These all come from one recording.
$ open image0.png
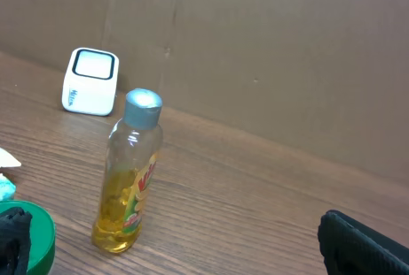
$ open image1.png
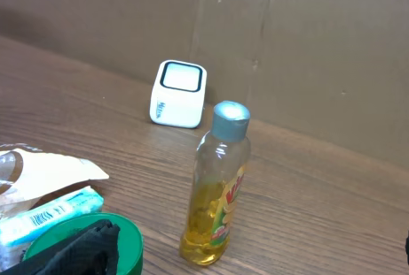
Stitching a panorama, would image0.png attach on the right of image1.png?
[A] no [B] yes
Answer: B
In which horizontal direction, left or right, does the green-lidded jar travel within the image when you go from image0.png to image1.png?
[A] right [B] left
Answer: A
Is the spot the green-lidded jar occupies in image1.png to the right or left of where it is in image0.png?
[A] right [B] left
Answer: A
